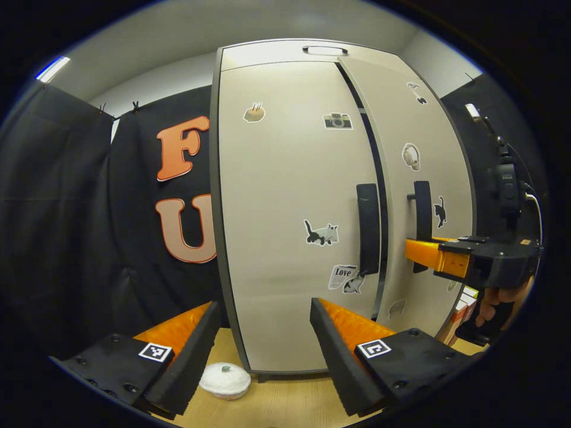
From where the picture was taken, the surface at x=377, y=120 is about 26.7cm away.
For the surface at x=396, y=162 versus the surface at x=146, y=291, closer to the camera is the surface at x=396, y=162.
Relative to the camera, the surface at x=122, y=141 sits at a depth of 60.4cm.
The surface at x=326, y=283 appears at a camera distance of 29.1cm.
